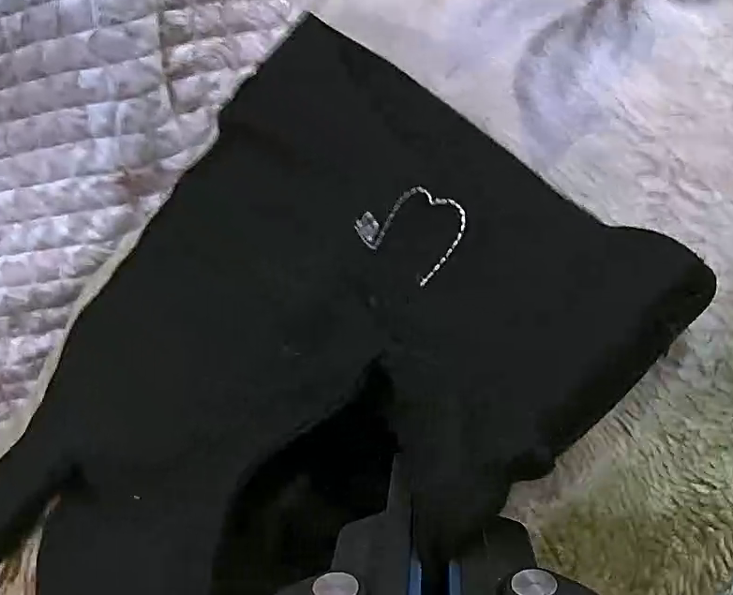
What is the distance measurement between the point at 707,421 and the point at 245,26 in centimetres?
48.1

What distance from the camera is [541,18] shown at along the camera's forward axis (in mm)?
205

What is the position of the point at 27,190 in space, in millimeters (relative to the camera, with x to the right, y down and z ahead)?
(-335, -107, 492)

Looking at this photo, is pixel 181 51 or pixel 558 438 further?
pixel 181 51

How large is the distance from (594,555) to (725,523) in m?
0.032

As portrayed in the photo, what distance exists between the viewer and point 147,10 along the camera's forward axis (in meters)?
0.411

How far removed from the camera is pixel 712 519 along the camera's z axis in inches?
3.99

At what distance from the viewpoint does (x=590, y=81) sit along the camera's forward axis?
16.9 cm

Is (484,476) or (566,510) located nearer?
(484,476)

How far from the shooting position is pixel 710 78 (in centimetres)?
12.9

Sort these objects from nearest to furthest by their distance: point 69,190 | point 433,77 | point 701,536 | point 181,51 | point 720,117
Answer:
point 701,536
point 720,117
point 433,77
point 181,51
point 69,190

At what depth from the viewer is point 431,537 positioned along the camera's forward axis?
0.318 feet

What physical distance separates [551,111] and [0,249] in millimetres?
549

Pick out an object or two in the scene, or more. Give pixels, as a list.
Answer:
- pants (355, 298)

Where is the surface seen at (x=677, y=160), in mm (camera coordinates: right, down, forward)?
(80, -37, 132)

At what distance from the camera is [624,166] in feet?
0.480

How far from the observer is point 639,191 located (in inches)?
5.52

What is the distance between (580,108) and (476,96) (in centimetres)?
5.8
